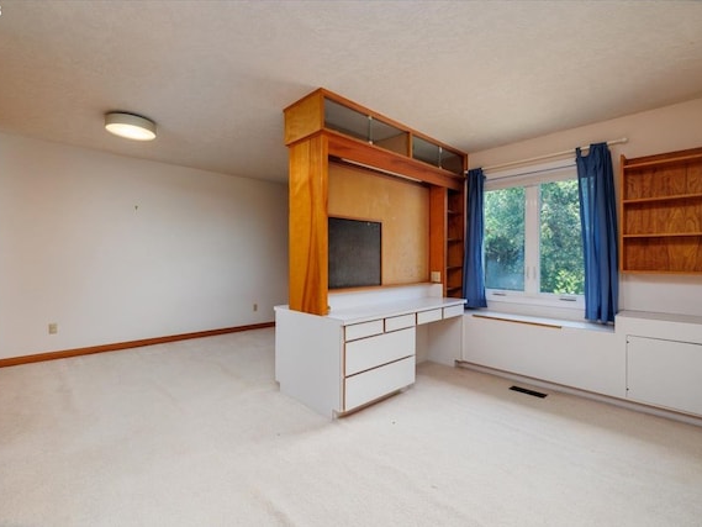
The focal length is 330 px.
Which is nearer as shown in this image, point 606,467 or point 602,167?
point 606,467

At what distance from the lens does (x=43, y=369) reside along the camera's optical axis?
352 cm

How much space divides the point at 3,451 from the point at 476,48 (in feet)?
13.0

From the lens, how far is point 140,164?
452 cm

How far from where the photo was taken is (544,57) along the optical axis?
2.29 m

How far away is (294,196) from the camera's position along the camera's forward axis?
2955 millimetres

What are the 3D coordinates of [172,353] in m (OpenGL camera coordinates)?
(-2.31, -1.16, -4.22)

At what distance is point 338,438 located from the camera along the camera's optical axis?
2.34 metres

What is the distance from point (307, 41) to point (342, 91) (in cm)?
65

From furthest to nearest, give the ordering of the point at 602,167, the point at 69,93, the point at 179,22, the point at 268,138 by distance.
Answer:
the point at 268,138 > the point at 602,167 > the point at 69,93 > the point at 179,22

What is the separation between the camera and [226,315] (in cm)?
548

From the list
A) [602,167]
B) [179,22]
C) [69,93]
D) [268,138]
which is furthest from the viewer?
[268,138]

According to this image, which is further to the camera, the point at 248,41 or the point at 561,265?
the point at 561,265

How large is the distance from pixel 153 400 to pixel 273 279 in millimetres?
3410

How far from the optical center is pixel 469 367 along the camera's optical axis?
389cm

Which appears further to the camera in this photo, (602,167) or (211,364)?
(211,364)

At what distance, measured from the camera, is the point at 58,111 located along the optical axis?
3.03 meters

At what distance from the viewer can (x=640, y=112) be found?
10.3 ft

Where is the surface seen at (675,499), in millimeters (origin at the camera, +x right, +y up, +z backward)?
(1698, -1236, -1821)

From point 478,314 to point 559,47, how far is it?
101 inches

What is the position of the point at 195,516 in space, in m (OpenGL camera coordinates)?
(-0.75, -1.22, -1.59)

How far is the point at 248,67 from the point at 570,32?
2.06 meters

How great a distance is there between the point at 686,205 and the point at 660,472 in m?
2.17
